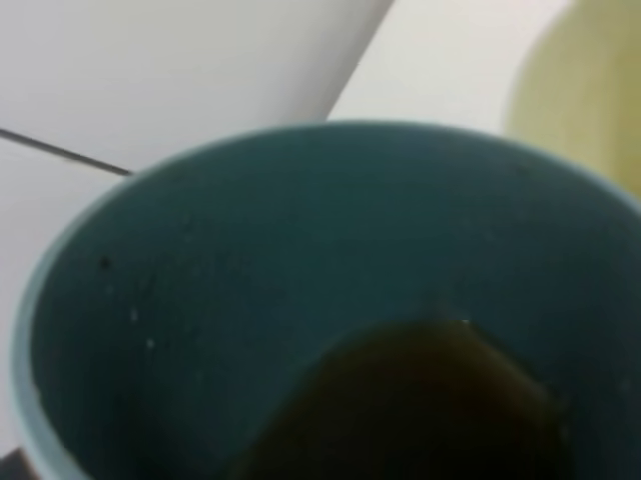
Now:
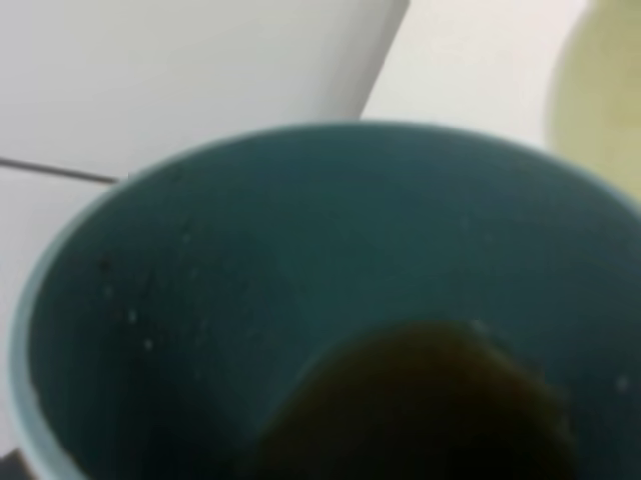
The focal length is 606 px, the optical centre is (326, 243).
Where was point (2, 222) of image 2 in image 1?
out of view
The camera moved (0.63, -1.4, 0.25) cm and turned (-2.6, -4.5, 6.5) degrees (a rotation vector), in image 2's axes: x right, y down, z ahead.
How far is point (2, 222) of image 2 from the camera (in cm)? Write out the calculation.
Same point in image 1: out of view, so can't triangulate
Depth ≈ 27.8 cm
